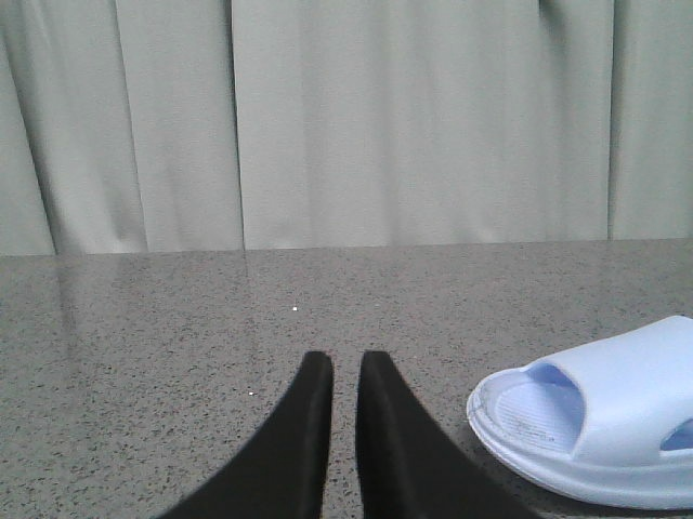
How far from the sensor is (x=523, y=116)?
61.0 centimetres

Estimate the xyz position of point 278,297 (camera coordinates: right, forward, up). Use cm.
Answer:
(-6.4, 50.1, -5.6)

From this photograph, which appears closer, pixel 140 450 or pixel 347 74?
pixel 140 450

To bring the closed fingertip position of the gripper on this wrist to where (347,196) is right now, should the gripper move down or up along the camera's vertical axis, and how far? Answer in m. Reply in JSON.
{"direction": "up", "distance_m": 0.083}

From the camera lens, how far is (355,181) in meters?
0.636

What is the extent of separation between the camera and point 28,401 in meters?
0.344

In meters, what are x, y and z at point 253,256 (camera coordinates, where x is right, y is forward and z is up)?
(-0.110, 0.629, -0.022)

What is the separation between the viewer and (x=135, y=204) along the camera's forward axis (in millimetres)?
652

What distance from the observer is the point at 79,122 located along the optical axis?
0.629 m

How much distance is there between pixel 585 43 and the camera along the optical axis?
0.585 m

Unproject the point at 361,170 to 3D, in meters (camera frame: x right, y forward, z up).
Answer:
(0.017, 0.633, 0.081)

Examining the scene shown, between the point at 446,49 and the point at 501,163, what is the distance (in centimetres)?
14.5

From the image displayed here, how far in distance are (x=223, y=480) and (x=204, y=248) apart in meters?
0.616

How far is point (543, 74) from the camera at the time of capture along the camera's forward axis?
0.608 meters

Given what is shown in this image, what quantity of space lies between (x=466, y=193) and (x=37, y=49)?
1.700 ft

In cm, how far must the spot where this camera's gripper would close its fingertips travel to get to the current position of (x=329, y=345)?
28.9

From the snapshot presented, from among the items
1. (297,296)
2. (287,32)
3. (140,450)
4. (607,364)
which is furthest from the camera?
(287,32)

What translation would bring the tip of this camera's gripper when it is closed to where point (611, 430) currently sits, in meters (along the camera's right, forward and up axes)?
(0.113, 0.115, -0.050)

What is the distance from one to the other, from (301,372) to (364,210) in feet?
1.802

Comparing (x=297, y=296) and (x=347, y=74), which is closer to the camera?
(x=297, y=296)

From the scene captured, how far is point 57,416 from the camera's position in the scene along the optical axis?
326 mm

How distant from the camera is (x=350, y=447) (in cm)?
28.6

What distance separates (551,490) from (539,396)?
0.065m

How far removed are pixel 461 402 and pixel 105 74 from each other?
1.737 feet

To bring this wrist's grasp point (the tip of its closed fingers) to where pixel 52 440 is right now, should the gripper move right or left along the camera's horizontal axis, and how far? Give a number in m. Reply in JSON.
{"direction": "left", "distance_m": 0.166}

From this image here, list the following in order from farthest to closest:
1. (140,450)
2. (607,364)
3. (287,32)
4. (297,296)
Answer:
(287,32) > (297,296) > (140,450) > (607,364)

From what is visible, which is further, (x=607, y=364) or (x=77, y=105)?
(x=77, y=105)
